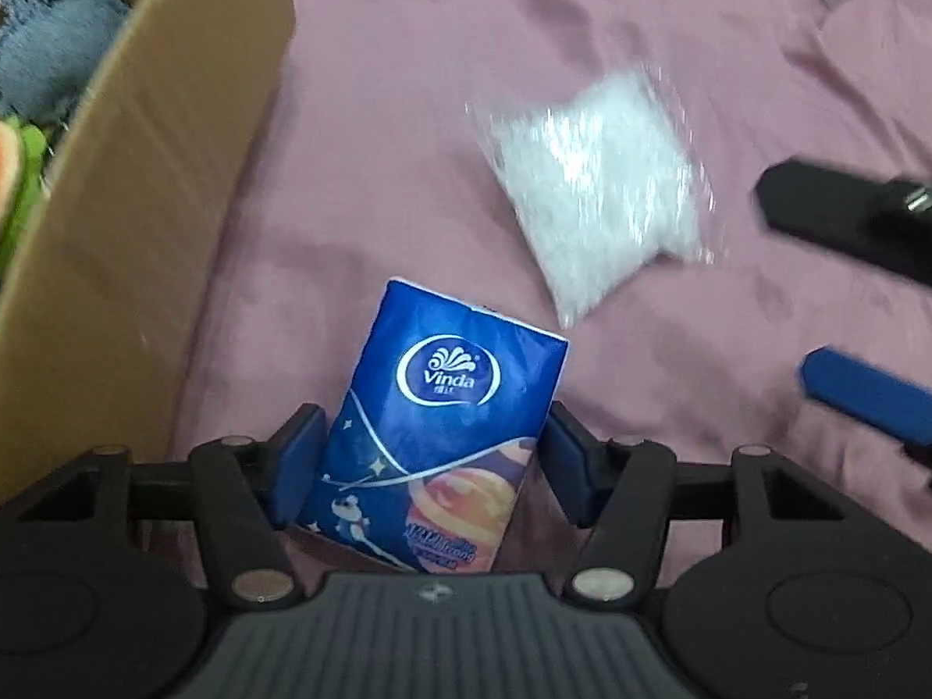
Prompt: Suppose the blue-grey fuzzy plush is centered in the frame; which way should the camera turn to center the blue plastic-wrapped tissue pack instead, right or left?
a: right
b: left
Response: a: right

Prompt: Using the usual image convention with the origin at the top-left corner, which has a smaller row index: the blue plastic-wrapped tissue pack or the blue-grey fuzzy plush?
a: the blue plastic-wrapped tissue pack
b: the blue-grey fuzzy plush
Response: b: the blue-grey fuzzy plush

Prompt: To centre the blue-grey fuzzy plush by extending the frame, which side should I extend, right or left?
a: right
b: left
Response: b: left

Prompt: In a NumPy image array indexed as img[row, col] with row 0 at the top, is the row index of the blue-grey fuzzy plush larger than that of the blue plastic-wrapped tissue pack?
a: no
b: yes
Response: a: no

